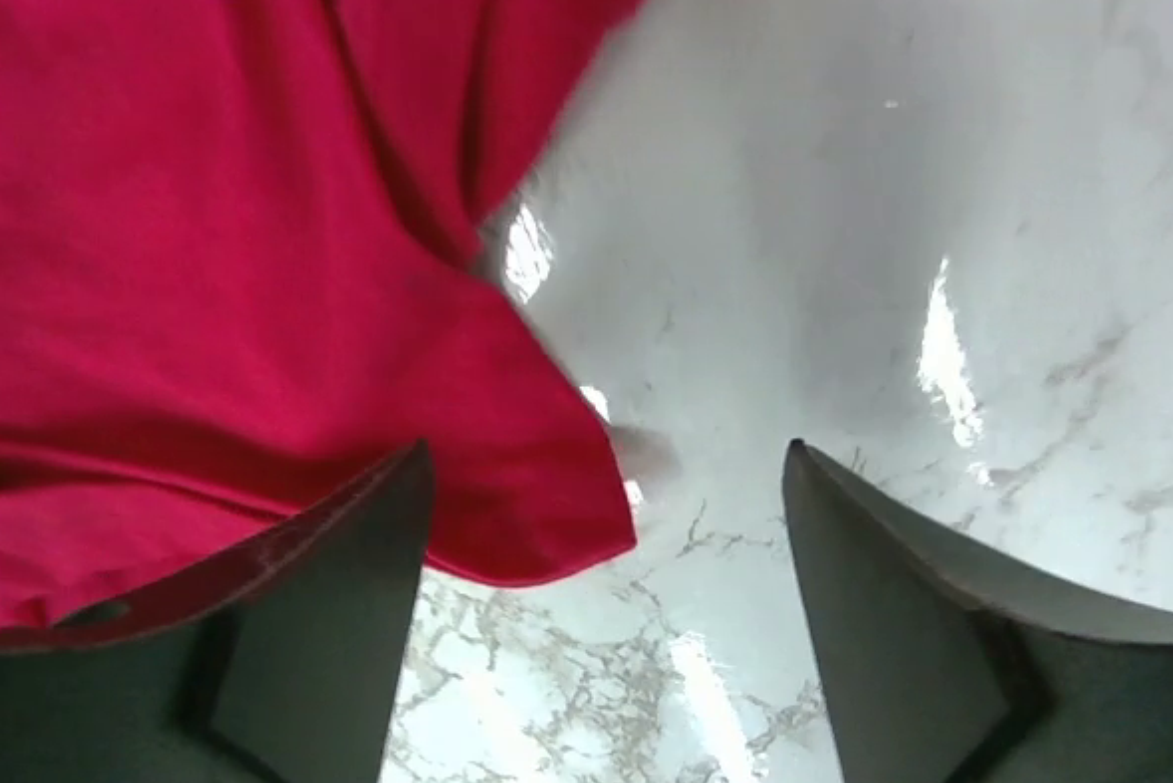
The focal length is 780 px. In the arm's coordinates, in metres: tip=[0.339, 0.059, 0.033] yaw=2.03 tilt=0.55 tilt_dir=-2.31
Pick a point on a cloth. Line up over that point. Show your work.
Cloth: pixel (267, 94)
Going straight down, the gripper lands at: (627, 419)
Error right in the image ≈ -0.071 m
Error up in the image ≈ 0.067 m
Image right, in the arm's axes = (cos(yaw), sin(yaw)) = (cos(2.03), sin(2.03)) = (-0.443, 0.896)
Image up, in the arm's axes = (-sin(yaw), cos(yaw)) = (-0.896, -0.443)
Move = error right × image right + error up × image up = -0.071 × (-0.443, 0.896) + 0.067 × (-0.896, -0.443) = (-0.029, -0.093) m
New position = tip + move = (0.339, 0.059) + (-0.029, -0.093) = (0.310, -0.034) m
Length of the move = √((-0.029)² + (-0.093)²) = 0.097 m
Lined up before moving (within 0.02 m)? 0.097 ≥ 0.02, so no
